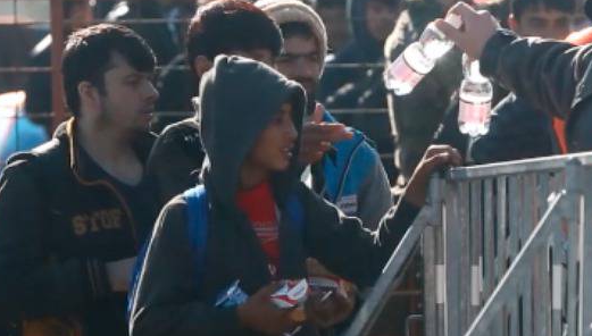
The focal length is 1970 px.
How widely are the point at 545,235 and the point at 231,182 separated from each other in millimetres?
855

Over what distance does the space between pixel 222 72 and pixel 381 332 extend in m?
3.73

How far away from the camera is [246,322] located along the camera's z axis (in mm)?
4755

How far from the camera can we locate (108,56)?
554cm

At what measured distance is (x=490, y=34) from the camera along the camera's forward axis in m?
5.09

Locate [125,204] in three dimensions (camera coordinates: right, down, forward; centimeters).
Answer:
(-47, 10, 546)

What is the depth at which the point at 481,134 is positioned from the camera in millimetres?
6151

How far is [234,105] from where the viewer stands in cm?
487

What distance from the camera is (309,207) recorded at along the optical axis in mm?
5109

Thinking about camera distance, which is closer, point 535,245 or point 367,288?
point 535,245

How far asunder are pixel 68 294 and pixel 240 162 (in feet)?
2.46

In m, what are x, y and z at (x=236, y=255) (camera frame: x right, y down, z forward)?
(-0.15, 0.22, 4.89)

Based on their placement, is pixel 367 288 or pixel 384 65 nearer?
pixel 367 288

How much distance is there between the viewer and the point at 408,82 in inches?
255

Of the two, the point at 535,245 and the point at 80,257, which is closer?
the point at 535,245

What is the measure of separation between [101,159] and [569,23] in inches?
97.7

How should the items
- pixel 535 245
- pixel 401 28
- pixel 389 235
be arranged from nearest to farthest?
1. pixel 535 245
2. pixel 389 235
3. pixel 401 28

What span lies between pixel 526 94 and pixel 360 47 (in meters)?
4.32

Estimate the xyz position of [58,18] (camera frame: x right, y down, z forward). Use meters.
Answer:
(-0.94, -0.59, 7.83)

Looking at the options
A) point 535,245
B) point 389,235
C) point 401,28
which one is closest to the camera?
point 535,245

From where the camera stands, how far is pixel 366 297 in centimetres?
523

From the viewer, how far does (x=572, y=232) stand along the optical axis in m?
4.37

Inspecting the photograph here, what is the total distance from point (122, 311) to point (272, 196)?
0.69m
